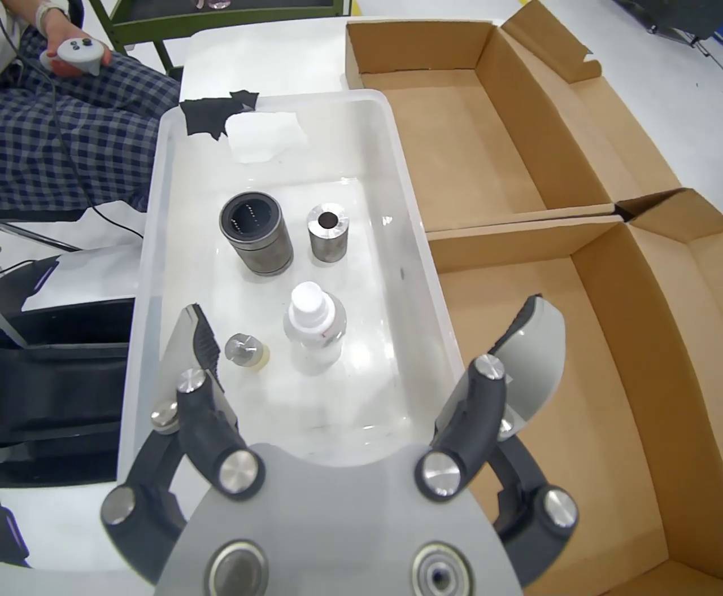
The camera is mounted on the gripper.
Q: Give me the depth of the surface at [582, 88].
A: 420 millimeters
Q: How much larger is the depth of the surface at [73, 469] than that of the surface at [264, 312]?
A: 157 millimeters
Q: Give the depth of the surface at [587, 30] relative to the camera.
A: 1741 millimeters
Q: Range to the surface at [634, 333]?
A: 234 millimeters
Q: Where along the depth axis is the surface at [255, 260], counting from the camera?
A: 251 millimeters
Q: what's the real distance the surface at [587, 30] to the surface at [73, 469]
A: 3458 millimeters
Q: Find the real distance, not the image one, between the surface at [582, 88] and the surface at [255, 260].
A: 610 millimeters
